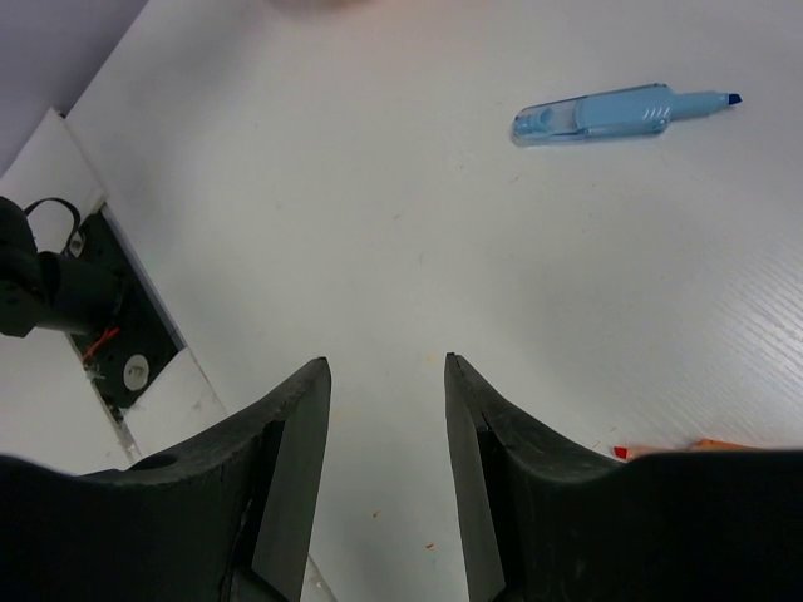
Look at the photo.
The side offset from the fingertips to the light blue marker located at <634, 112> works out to 12.9 centimetres to the right.
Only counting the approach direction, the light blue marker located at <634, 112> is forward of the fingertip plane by 16.5 centimetres.
